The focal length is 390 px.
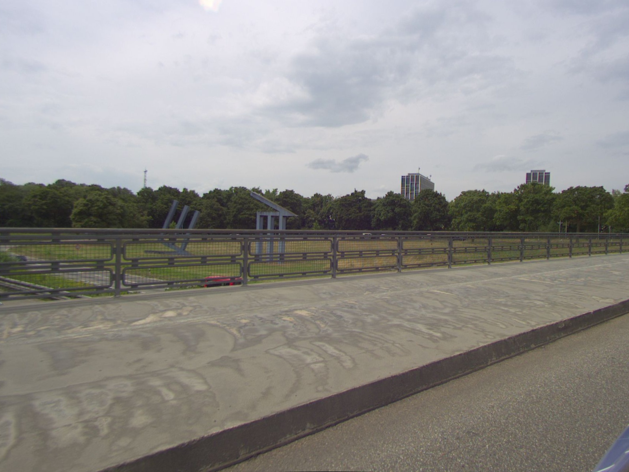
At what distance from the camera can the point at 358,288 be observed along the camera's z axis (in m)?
7.44

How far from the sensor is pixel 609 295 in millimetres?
7427

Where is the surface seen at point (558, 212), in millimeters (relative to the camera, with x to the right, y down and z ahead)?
(48348, -4441, 74159)

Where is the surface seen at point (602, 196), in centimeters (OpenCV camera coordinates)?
(5367, -707, 6972)

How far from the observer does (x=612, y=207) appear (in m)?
69.3

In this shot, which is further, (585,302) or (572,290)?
(572,290)

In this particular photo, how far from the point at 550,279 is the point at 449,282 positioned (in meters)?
2.82

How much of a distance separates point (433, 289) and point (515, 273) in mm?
4151

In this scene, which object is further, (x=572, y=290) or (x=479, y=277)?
(x=479, y=277)

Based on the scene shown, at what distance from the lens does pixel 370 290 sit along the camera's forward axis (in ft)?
23.8

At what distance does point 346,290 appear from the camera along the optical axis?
23.9 ft

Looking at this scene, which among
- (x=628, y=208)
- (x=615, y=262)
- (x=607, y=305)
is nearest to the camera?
(x=607, y=305)

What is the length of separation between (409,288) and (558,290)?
126 inches

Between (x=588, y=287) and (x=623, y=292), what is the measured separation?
613mm

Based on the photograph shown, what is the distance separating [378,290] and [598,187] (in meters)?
82.7

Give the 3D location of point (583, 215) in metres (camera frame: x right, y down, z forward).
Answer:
(53.06, -3.78, 73.78)

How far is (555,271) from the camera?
36.2ft

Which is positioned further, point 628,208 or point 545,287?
point 628,208

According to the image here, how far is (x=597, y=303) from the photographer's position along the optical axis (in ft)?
21.8

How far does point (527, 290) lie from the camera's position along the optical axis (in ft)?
25.8

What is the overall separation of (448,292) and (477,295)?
509 mm

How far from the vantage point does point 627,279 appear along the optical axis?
9634mm

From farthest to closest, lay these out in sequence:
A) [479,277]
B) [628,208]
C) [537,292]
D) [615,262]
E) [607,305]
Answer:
[628,208] > [615,262] > [479,277] > [537,292] > [607,305]
